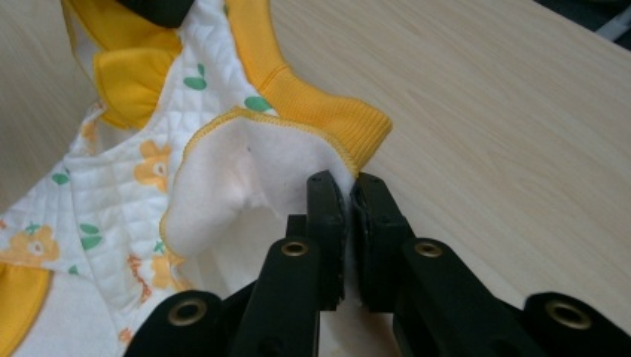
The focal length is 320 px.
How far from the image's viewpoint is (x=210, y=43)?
5.69 inches

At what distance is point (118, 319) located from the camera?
173 mm

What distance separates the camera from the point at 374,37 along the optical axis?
0.902ft

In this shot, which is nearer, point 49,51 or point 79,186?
point 79,186

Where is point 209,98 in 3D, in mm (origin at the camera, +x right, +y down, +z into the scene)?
(-53, -39, 160)

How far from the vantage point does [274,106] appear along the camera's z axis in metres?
0.113

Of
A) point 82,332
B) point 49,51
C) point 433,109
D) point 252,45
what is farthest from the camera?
point 49,51

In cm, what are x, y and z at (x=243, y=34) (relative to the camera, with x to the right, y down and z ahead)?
(-3.1, -6.2, 13.9)

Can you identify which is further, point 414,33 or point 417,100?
point 414,33

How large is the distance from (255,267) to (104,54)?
0.451 feet

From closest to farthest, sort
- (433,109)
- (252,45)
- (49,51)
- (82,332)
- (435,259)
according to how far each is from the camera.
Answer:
(435,259) → (252,45) → (82,332) → (433,109) → (49,51)

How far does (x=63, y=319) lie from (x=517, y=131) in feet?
1.005

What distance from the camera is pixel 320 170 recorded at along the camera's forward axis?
0.095 metres

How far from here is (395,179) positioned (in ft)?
0.696

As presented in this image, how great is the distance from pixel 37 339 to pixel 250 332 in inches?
7.55

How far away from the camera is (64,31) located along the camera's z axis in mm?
285

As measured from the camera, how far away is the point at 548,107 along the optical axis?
0.238 meters

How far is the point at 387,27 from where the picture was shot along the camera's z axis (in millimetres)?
281

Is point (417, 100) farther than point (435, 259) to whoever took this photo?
Yes

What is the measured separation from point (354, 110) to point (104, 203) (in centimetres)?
16.7

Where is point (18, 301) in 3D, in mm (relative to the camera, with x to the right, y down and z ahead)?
(-164, 68, 178)

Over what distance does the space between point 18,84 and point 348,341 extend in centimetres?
31.3

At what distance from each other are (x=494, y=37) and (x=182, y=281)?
0.994 feet
